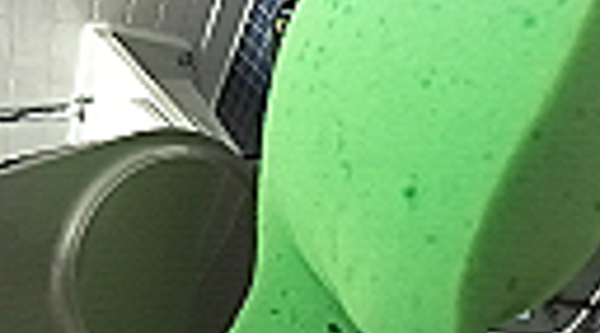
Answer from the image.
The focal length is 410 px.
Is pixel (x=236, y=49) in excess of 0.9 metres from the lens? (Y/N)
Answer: Y
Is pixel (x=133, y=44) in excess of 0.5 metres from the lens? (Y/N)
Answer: Y
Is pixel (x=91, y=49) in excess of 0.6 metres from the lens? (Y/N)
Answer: Y
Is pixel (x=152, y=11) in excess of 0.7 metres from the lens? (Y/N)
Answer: Y
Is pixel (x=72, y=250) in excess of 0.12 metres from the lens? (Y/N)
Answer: Y
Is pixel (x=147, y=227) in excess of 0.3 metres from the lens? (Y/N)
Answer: N
